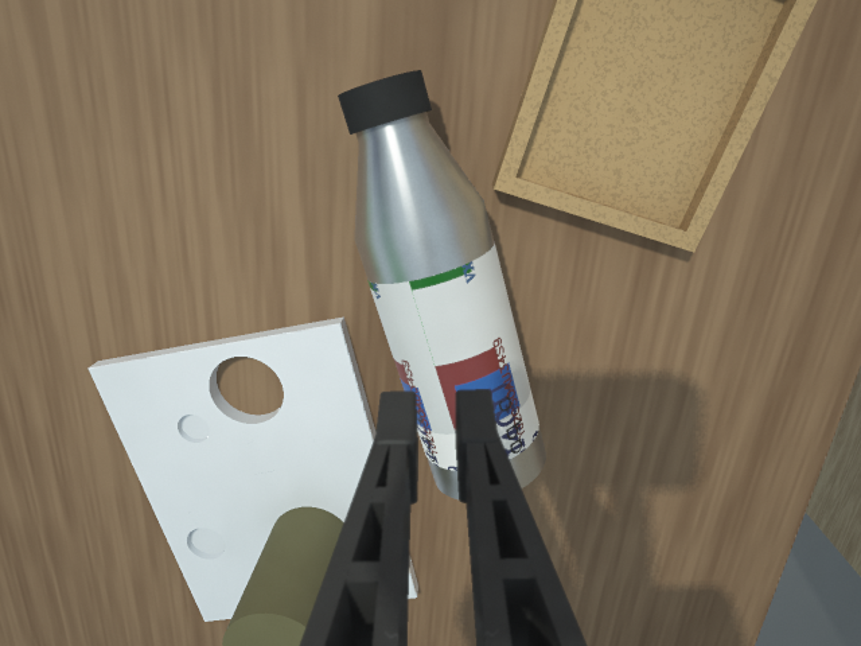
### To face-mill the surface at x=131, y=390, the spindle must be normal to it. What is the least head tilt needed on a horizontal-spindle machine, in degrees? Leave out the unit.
90

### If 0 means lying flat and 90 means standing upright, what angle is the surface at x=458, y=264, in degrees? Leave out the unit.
27

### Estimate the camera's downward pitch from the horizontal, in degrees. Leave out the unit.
69

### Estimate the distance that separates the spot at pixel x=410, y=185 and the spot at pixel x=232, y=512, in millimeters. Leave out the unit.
196

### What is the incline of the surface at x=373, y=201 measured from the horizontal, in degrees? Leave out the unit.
40

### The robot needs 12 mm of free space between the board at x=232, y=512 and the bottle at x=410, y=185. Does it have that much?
Yes

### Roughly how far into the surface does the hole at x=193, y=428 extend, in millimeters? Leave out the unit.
3

